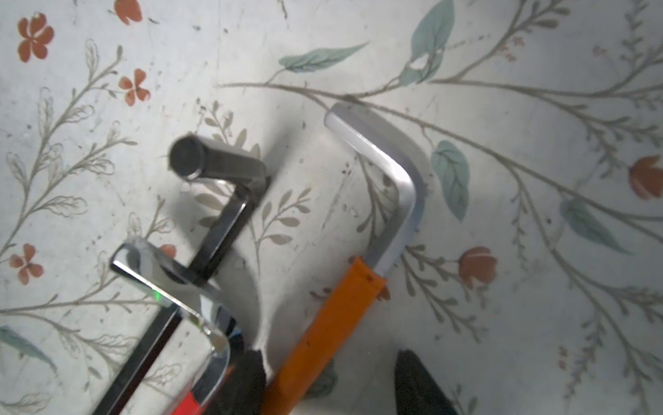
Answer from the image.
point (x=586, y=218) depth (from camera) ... 9 cm
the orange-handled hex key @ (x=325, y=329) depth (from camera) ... 9 cm
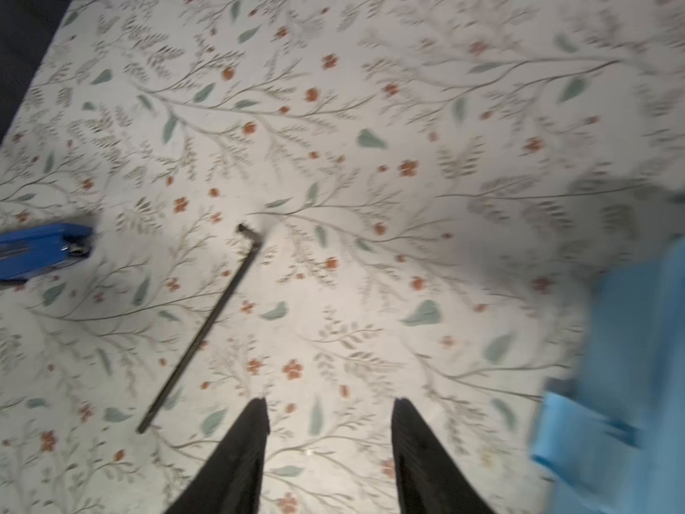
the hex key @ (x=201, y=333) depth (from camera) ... 27 cm
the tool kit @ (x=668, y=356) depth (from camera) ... 16 cm
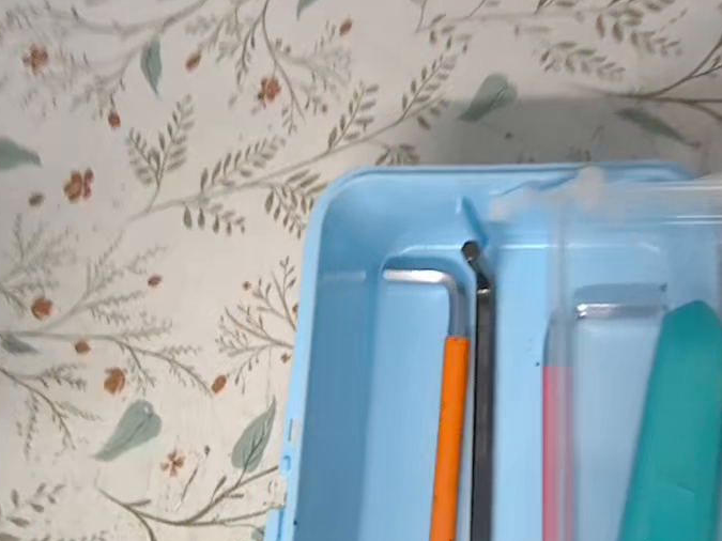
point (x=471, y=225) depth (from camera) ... 30 cm
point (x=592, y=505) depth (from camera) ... 23 cm
